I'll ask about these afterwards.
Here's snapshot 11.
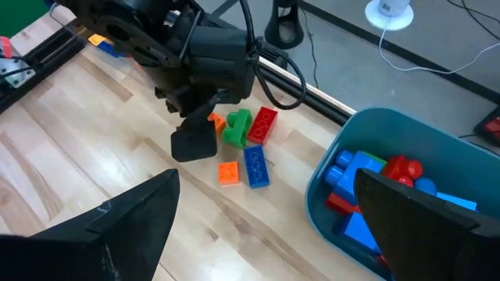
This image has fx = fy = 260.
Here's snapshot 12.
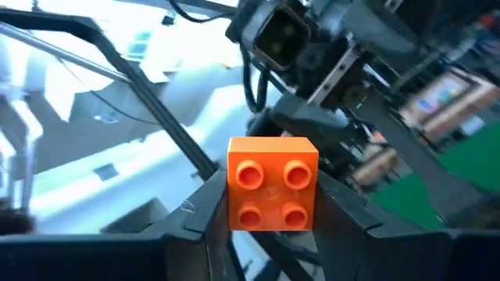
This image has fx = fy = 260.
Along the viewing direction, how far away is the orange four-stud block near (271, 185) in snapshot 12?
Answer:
3.6 inches
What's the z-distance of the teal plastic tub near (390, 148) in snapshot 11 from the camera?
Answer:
14.5 inches
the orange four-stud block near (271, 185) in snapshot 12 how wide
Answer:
1.2 inches
